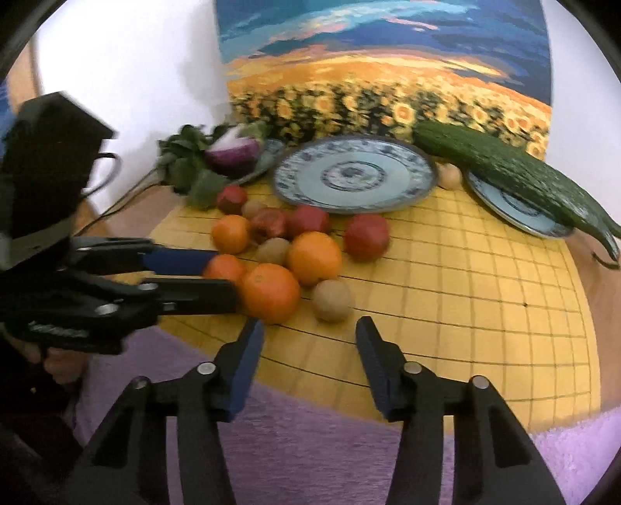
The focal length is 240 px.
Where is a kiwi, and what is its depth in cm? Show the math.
Position in the image: (332, 299)
Endpoints: (329, 279), (336, 322)
Span in the image = √((336 - 329)² + (322 - 279)²) = 44 px
Physical span ≈ 2.5 cm
Depth = focal length · physical span / span in the image = 240 · 2.5 / 44 = 13.6 cm
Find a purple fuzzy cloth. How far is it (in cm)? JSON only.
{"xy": [310, 447], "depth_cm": 8.7}
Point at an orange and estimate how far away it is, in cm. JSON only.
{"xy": [225, 269], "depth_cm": 13.9}
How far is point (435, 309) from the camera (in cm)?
13.0
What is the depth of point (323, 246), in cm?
14.2
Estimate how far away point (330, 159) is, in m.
0.270
